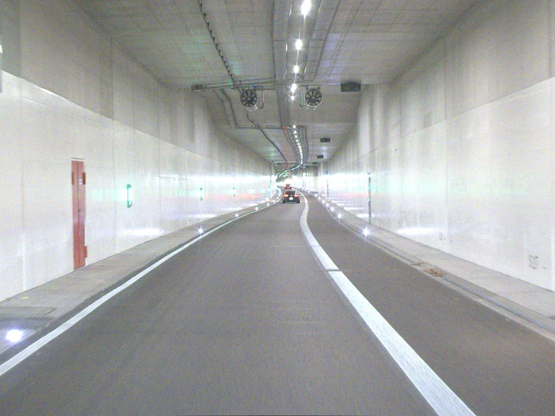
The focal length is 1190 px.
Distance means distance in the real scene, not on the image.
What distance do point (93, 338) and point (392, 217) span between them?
3285 cm

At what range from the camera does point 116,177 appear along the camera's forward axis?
25402 millimetres

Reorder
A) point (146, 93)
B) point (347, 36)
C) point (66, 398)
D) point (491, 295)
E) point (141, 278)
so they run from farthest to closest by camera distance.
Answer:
1. point (146, 93)
2. point (347, 36)
3. point (141, 278)
4. point (491, 295)
5. point (66, 398)

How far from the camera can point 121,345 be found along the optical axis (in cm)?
1165

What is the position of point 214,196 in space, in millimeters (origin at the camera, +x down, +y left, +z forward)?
(-514, 2855, 54251)

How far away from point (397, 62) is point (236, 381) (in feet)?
78.6

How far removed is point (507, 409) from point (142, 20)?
1676cm

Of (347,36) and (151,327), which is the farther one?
(347,36)

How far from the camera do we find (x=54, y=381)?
954cm

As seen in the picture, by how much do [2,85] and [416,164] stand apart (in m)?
23.9

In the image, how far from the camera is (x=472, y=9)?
22989 millimetres

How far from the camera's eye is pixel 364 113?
61329mm

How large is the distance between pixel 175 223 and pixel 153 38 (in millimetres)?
12440

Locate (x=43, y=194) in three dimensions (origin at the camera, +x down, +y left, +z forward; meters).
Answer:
(-0.19, 3.45, 17.49)

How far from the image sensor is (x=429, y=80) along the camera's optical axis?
105ft

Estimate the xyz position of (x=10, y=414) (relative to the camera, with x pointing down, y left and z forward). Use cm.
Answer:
(141, 183, 814)

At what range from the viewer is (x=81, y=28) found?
21277 millimetres

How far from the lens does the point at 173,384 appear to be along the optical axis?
9.49 metres

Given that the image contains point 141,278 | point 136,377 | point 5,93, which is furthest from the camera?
point 141,278

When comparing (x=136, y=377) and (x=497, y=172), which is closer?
(x=136, y=377)

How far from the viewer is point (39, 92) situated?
17464mm

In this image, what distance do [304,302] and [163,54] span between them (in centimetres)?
1488

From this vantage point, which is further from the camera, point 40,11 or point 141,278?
point 141,278
